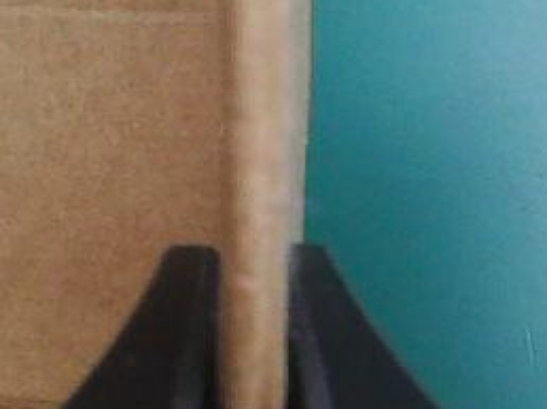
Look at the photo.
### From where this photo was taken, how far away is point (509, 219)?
0.370 meters

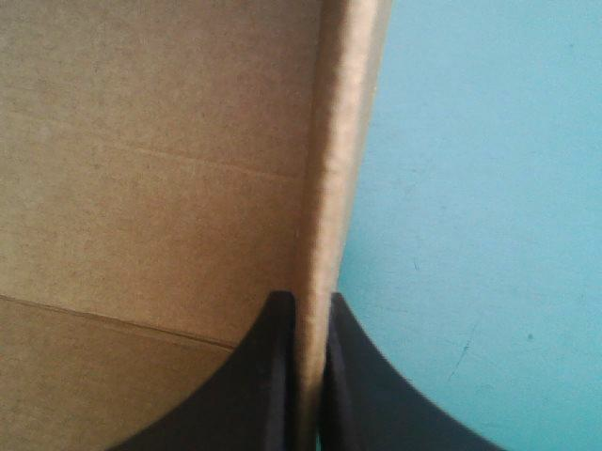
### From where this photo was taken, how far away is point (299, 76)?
0.175 meters

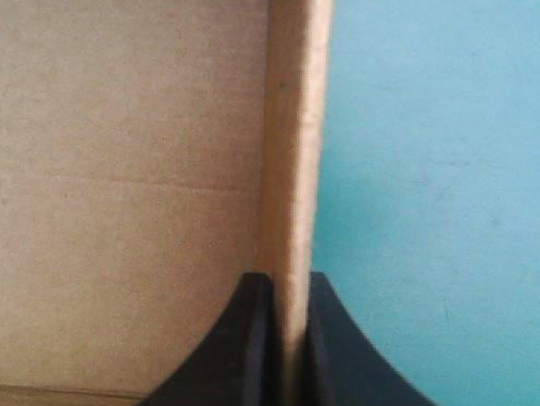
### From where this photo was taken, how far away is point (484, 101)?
0.189 meters

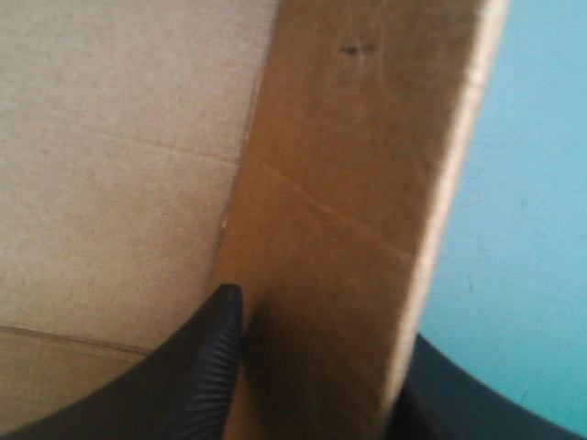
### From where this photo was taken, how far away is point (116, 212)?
0.170 meters

